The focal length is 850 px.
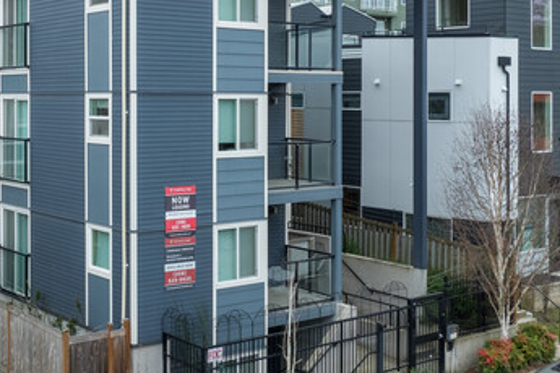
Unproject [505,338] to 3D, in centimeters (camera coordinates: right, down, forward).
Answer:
(486, 328, 1922)

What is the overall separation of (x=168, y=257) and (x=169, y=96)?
308cm

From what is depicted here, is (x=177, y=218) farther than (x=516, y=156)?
No

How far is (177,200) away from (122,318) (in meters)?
2.47

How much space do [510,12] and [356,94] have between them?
5019 millimetres

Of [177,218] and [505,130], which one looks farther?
[505,130]

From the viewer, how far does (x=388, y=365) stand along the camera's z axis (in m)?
18.2

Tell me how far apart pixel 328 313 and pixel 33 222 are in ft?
22.8

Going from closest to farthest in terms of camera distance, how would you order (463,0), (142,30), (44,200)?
1. (142,30)
2. (44,200)
3. (463,0)

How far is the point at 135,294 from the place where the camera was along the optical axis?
15.8m

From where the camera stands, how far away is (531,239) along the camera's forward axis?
2123 centimetres

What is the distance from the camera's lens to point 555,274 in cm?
2480

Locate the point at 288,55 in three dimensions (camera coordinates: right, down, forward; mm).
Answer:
(188, -3117, 20291)

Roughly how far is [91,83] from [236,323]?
563cm

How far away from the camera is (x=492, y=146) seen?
804 inches

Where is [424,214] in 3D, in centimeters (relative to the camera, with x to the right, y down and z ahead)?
(330, 64, 2011)

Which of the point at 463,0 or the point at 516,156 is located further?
the point at 463,0

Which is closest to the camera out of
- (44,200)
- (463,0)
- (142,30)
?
(142,30)

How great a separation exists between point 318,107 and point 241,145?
1013cm

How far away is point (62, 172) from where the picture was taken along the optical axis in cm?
1792

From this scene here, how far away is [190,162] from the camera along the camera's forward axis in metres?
16.5

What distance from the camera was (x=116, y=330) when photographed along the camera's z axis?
15.8m

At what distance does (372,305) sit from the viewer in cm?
2190
